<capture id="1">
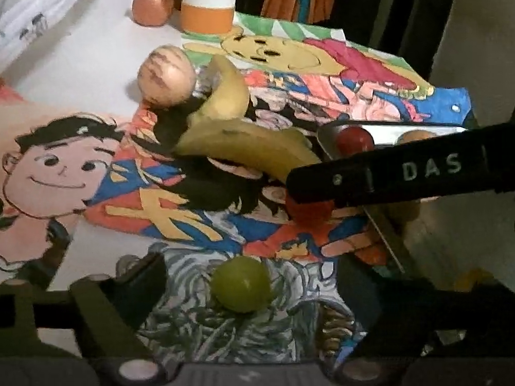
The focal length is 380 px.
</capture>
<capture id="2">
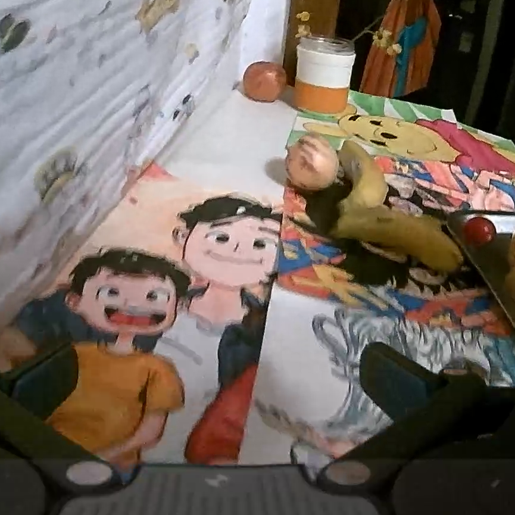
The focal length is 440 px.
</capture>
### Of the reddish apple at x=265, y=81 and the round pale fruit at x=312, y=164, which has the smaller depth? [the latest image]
The round pale fruit

